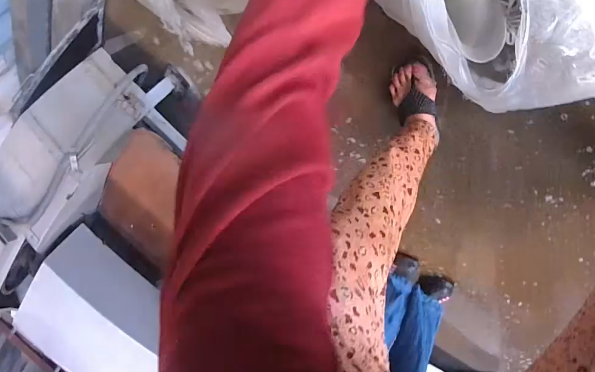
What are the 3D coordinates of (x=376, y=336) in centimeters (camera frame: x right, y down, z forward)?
(9.8, 20.2, 46.2)

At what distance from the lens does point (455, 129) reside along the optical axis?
2.493 ft

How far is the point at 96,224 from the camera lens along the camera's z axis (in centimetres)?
126.3

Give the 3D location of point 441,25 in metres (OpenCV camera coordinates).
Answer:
(0.190, -0.222, 0.448)

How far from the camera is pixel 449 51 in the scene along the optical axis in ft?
1.515

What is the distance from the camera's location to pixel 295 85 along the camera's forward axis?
7.95 inches

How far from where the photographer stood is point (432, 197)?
964 millimetres

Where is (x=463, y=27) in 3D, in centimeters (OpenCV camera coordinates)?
(25.9, -25.8, 51.7)

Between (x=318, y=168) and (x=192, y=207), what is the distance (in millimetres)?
63

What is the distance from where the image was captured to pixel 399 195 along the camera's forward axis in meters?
0.559

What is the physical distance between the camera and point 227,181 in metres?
0.168

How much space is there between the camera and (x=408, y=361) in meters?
1.035

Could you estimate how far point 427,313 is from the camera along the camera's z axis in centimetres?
118.4
